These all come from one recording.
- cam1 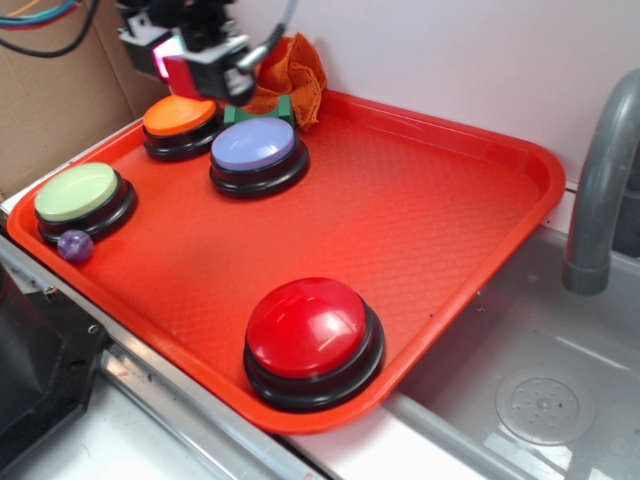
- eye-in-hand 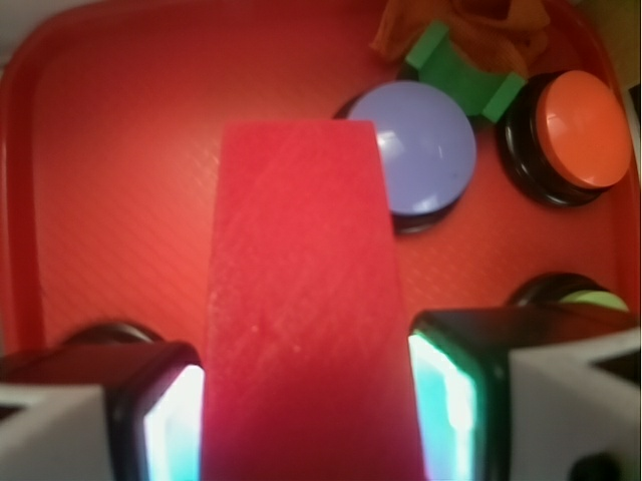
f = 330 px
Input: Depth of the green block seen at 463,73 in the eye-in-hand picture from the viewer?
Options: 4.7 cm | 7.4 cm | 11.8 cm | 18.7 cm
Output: 18.7 cm
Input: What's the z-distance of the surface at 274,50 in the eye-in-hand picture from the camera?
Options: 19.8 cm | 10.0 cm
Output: 19.8 cm
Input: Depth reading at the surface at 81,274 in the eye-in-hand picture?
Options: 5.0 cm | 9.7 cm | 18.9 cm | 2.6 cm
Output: 18.9 cm
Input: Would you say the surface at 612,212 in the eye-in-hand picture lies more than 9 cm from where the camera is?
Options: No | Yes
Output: Yes
